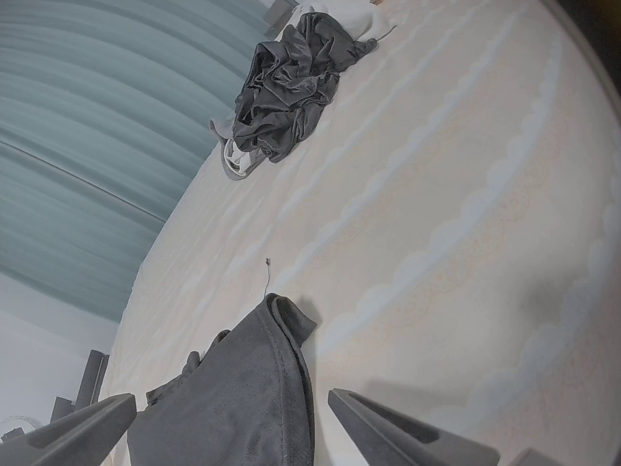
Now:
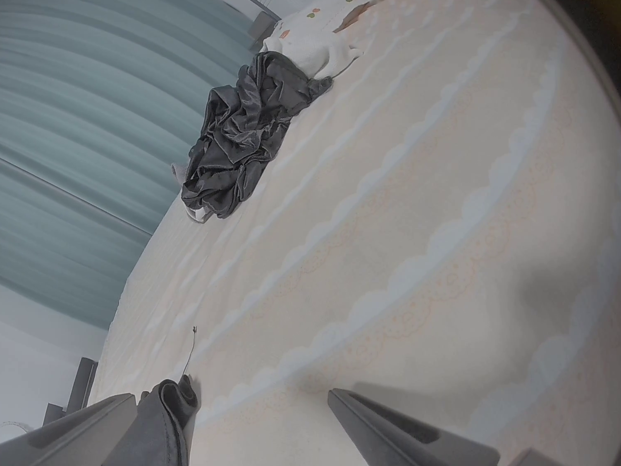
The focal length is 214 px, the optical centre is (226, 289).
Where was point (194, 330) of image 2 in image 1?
[268, 262]
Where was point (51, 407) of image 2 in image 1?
[59, 400]
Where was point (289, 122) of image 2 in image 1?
[338, 75]
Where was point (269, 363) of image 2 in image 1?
[413, 249]
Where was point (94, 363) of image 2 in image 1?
[104, 355]
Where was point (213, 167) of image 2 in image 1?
[268, 107]
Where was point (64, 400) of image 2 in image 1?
[73, 394]
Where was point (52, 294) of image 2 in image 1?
[61, 285]
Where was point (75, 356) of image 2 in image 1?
[84, 348]
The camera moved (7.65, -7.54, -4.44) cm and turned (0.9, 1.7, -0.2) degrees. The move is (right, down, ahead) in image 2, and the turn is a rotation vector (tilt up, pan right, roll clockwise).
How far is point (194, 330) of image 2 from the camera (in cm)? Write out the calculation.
Same point in image 1: (268, 262)
Lens distortion: small
With the camera's turn undone = (268, 262) rotated by (-0.9, -1.7, 0.2) degrees = (261, 266)
Disparity in x = 261 - 194 = 67 px
Pixels from centre = 261 - 226 = 35 px
Depth = (focal length * move right - pixels from centre * move ahead) / disparity = (214 * 7.65 - 35 * (-4.44)) / 67 = (1637.1 - (-155.4)) / 67 = 1792.5 / 67 = 26.8 cm
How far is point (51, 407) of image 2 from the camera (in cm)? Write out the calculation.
Same point in image 1: (59, 400)
Lens distortion: too large to triangulate
Depth by eye ~ 170.6 cm
